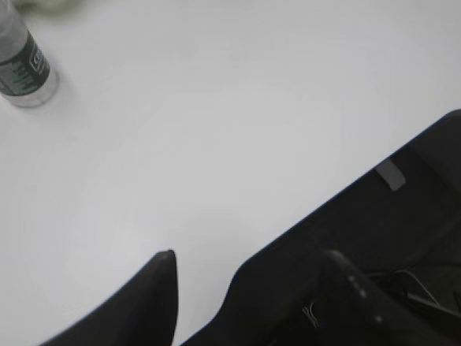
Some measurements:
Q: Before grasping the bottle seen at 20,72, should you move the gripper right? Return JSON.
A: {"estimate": false}
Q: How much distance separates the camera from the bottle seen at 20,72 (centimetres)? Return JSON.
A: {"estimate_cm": 37.5}
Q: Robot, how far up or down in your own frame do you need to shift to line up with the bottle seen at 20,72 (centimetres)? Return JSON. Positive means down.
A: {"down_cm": -3.0}
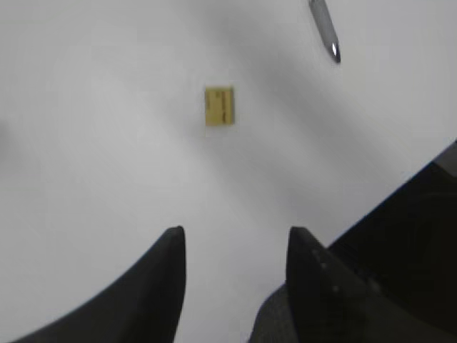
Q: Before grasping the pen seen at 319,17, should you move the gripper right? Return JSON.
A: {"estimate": true}
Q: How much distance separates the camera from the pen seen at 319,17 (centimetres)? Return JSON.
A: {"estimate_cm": 26.8}
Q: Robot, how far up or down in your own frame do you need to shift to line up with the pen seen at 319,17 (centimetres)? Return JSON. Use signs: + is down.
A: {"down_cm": -7.7}
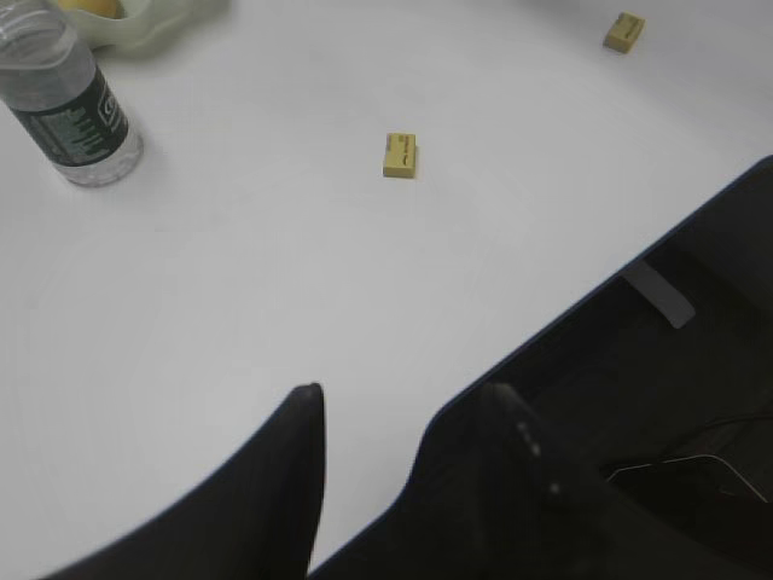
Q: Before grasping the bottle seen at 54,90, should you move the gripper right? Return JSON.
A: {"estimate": false}
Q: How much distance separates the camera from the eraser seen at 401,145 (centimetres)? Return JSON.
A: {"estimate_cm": 42.1}
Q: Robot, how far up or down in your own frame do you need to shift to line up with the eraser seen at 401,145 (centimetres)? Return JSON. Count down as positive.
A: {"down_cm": -0.4}
